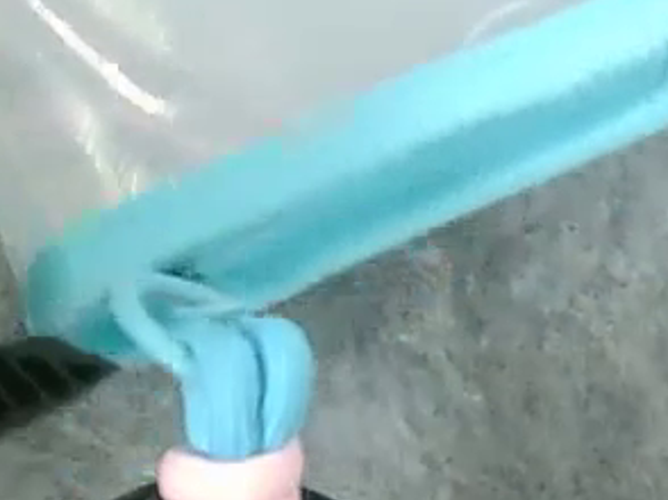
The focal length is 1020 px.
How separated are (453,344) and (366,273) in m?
0.03

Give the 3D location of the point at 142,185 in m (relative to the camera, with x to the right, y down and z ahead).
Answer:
(-0.041, -0.014, 0.220)

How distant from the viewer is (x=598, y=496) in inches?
9.09

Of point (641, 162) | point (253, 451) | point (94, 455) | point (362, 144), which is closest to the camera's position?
point (253, 451)

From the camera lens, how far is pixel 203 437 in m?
0.12

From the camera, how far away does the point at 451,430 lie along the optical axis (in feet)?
0.75

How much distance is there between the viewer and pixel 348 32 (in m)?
0.23

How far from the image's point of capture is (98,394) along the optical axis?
219mm

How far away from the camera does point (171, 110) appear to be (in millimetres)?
225

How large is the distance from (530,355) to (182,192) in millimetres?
98

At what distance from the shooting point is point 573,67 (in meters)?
0.18

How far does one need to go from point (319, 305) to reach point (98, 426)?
55mm

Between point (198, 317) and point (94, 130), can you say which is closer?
point (198, 317)

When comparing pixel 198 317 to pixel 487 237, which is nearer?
pixel 198 317

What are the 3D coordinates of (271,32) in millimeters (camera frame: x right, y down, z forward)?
(-14, -48, 233)

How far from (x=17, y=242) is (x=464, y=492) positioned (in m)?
0.11

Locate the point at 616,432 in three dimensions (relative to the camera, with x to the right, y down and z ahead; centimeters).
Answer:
(6.5, 4.2, 23.3)

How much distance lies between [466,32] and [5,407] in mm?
138

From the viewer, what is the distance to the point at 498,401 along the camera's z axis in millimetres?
230

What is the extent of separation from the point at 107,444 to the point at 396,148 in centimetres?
9.3

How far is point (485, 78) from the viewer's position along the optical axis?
0.589ft

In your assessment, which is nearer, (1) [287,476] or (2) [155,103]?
(1) [287,476]

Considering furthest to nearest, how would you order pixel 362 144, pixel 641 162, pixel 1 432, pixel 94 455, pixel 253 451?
pixel 641 162 > pixel 94 455 > pixel 362 144 > pixel 1 432 > pixel 253 451
